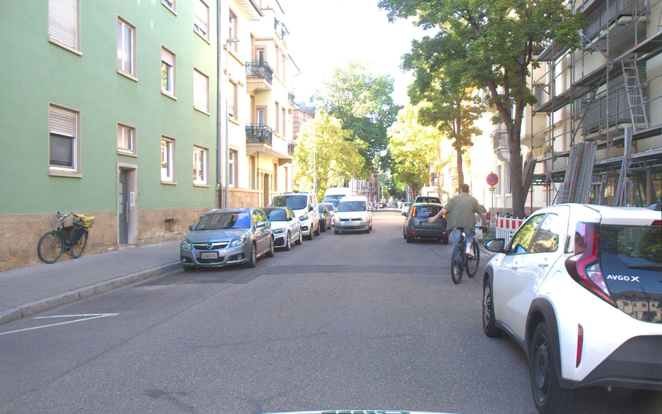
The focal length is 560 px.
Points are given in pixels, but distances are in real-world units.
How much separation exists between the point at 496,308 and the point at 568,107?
1834 centimetres

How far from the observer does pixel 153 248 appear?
57.2ft

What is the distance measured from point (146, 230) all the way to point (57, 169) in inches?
191

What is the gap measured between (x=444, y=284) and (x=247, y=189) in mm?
21060

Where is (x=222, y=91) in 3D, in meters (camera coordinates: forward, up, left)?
(26.00, 4.97, 5.31)

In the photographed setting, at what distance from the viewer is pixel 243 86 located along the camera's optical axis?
29.8 metres

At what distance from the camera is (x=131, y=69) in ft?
57.2

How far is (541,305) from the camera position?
432cm

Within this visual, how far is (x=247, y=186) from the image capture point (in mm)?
30733

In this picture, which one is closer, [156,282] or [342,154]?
[156,282]

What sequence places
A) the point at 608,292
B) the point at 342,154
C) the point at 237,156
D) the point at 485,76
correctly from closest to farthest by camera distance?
the point at 608,292 → the point at 485,76 → the point at 237,156 → the point at 342,154

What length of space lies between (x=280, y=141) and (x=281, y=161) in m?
4.52

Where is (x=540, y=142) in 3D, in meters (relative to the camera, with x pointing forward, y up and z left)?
(25.99, 2.72, -9.54)

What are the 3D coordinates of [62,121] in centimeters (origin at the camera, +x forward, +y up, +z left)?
(1367, 193, 671)

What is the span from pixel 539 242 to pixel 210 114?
2102cm

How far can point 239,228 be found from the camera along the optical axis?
1380 centimetres

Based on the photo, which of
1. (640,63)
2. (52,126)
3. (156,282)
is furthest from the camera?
(640,63)

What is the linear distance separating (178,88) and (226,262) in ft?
33.3

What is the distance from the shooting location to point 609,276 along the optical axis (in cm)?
385

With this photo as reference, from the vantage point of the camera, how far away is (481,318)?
24.3 feet

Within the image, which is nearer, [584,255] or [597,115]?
[584,255]

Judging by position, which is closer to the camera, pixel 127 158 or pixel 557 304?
pixel 557 304

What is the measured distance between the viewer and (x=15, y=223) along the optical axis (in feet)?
38.6
